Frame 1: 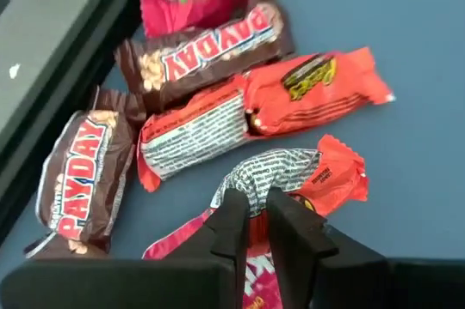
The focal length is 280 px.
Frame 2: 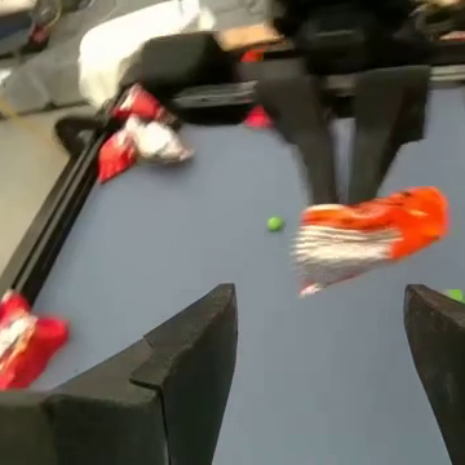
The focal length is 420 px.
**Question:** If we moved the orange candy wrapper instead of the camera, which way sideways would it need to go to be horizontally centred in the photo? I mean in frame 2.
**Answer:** Left

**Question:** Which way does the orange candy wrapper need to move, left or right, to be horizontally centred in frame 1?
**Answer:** Left

